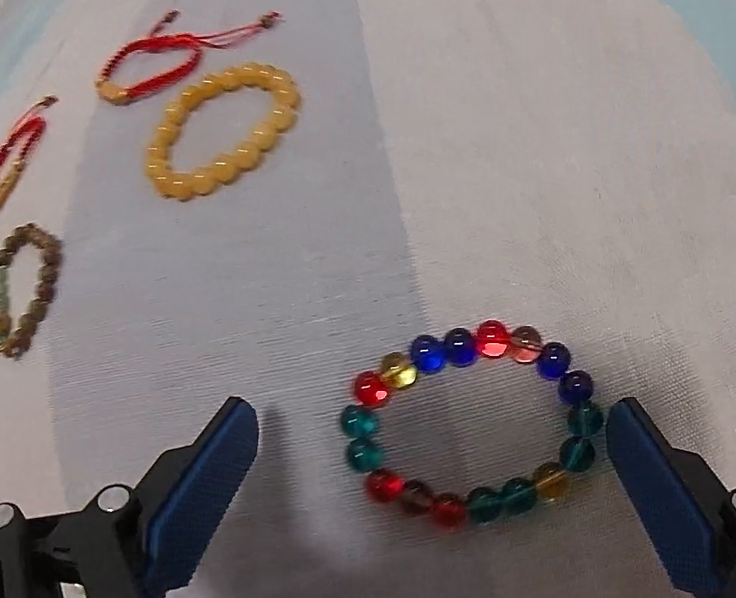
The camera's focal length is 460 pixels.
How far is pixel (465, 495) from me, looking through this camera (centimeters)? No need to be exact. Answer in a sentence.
The z-distance from the camera to pixel (465, 495) is 11 centimeters.
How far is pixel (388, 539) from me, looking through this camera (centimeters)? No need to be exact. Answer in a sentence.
The z-distance from the camera to pixel (388, 539) is 11 centimeters.
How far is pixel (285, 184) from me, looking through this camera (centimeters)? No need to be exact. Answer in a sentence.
The z-distance from the camera to pixel (285, 184) is 15 centimeters.
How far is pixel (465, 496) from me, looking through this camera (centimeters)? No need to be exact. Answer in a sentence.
The z-distance from the camera to pixel (465, 496) is 11 centimeters.
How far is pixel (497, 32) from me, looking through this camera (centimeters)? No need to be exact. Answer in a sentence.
The z-distance from the camera to pixel (497, 32) is 16 centimeters.
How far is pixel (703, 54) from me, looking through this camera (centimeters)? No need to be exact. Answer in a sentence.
The z-distance from the camera to pixel (703, 54) is 14 centimeters.
